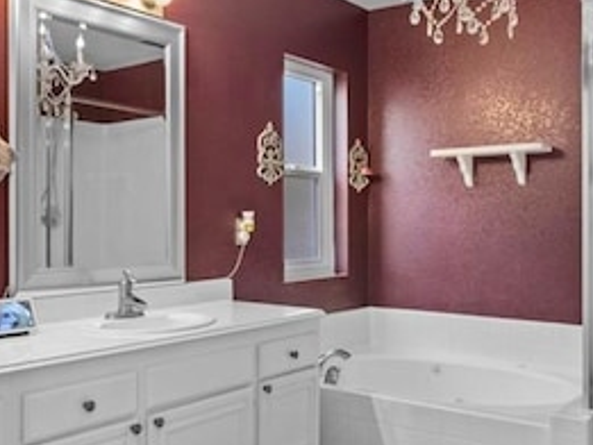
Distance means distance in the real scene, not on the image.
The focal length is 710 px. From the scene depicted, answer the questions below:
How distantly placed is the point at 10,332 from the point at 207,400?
0.70 meters

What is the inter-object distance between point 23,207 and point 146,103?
0.71 meters

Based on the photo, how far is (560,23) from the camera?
3665 millimetres

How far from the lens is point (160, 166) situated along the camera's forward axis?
301 cm

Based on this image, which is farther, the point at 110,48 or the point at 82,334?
the point at 110,48

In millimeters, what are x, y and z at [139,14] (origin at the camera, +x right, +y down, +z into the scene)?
(-642, -852, 2902)

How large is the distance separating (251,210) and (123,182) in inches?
31.4

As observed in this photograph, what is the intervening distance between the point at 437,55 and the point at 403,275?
51.3 inches

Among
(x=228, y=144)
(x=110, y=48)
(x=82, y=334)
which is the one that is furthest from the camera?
(x=228, y=144)

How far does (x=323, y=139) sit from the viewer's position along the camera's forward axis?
13.7ft

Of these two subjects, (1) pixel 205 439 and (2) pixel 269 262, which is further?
(2) pixel 269 262

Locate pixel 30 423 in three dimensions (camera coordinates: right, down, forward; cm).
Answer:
(-73, 55, 196)

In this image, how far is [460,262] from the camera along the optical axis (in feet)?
13.2

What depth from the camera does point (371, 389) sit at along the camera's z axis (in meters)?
3.85

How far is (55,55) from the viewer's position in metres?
2.61

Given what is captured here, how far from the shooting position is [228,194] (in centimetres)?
337

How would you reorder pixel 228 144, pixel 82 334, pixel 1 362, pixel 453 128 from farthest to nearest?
pixel 453 128 → pixel 228 144 → pixel 82 334 → pixel 1 362

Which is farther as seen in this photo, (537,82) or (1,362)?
(537,82)

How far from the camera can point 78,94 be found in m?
2.68

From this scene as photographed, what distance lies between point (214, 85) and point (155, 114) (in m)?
0.42

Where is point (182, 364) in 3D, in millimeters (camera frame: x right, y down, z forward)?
(-385, 480, 2403)

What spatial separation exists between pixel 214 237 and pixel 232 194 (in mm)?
240

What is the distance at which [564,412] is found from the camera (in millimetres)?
2620
